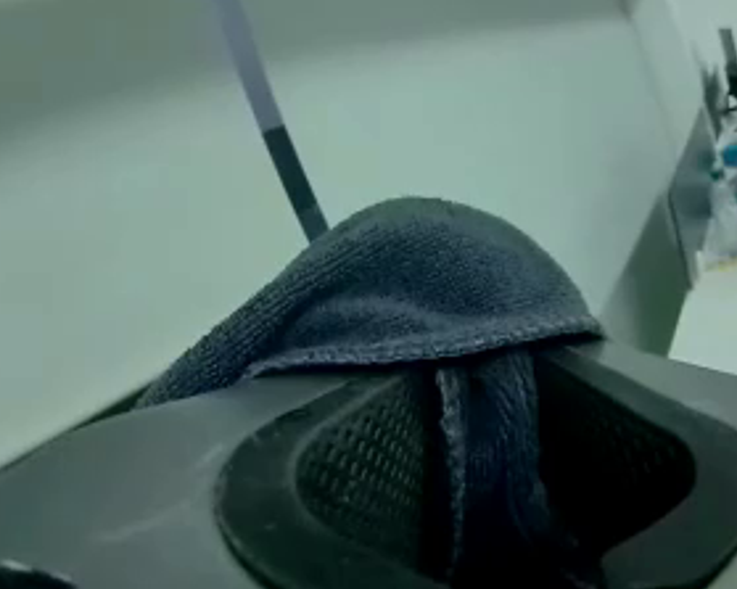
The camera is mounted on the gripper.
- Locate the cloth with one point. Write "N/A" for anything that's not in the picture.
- [384, 289]
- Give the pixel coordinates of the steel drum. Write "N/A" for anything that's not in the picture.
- N/A
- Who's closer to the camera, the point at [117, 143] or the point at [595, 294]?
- The point at [117, 143].
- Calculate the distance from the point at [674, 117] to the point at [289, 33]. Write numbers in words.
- One thousand eight hundred fourteen millimetres.
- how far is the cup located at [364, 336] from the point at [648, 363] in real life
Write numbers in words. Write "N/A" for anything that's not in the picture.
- N/A
